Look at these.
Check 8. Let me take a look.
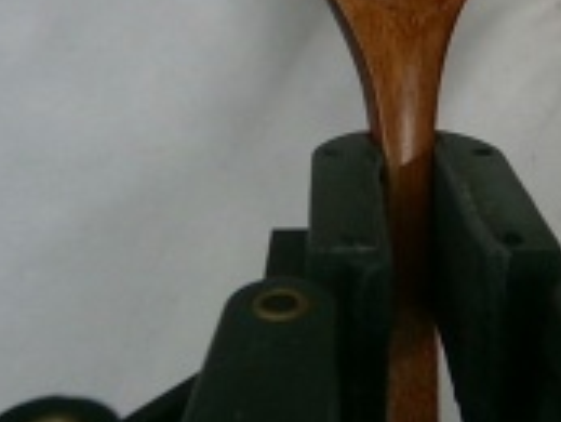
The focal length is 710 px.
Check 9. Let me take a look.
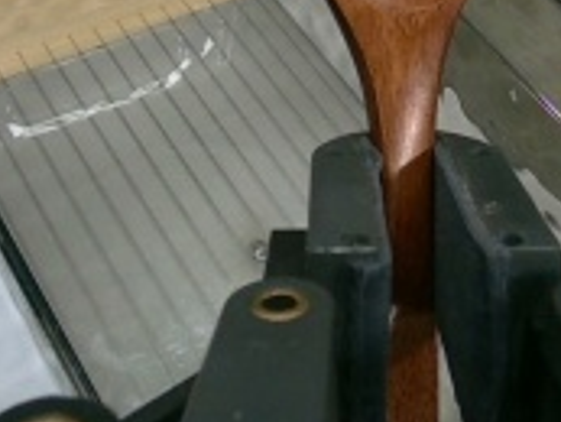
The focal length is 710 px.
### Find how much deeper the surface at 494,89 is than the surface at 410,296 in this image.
roughly 5.2 inches

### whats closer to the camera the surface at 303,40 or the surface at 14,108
the surface at 14,108

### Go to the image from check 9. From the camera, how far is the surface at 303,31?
roughly 12.1 inches

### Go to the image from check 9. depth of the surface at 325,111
roughly 11.3 inches

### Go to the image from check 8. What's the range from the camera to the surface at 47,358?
roughly 5.2 inches

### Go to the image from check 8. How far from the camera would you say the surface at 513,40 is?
roughly 5.4 inches

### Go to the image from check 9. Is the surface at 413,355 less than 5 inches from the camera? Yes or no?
yes

